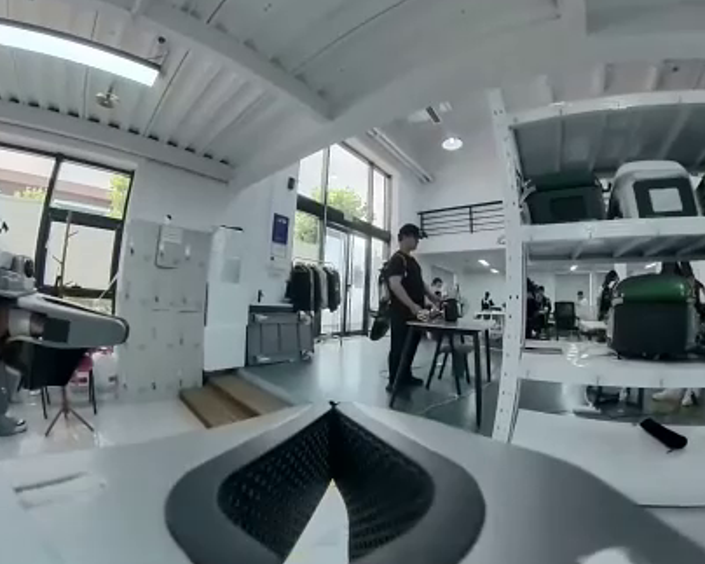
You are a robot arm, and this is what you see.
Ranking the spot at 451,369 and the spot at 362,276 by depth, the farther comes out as the spot at 362,276.
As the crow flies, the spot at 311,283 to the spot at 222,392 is 207 cm.
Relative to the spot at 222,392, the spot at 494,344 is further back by 223 cm.
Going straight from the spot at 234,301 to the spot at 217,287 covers 26 cm.
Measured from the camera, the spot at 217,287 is 269 cm away.
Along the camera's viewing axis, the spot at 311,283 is 397 cm out.
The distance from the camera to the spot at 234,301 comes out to 284 cm.
